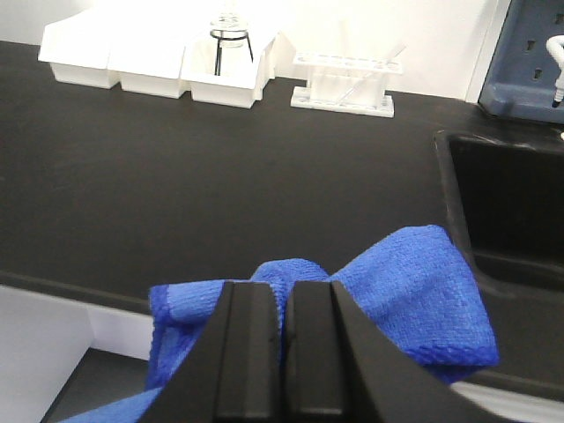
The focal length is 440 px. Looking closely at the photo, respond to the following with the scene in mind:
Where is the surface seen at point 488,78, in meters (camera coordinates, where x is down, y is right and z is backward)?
(-0.259, 0.451, -0.961)

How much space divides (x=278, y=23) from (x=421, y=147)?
45.2 cm

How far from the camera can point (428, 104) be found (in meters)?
0.980

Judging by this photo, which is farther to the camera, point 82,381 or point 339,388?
point 82,381

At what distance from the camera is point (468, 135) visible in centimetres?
86.7

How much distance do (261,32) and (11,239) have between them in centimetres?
69.7

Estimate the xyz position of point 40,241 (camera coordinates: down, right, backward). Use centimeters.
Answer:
(5.5, -30.1, -54.7)

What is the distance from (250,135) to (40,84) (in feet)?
1.639

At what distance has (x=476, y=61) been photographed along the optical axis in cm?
96.8

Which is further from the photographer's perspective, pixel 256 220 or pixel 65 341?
pixel 65 341

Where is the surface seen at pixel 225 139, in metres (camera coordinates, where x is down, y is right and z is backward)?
(-0.105, -0.104, -0.791)

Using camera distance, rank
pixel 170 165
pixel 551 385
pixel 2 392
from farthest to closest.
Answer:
pixel 2 392, pixel 170 165, pixel 551 385

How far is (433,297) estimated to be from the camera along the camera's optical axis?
0.140 meters

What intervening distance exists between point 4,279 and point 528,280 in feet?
3.098

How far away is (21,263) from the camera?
514mm

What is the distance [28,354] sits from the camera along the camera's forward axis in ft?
3.131

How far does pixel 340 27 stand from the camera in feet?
3.225

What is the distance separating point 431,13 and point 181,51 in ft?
1.744

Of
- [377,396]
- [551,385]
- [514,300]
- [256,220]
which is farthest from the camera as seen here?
[256,220]

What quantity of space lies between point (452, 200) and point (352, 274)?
0.568 meters

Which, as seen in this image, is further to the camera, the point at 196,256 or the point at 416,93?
the point at 416,93

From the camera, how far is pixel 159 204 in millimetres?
622

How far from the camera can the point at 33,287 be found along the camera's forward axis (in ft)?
1.634
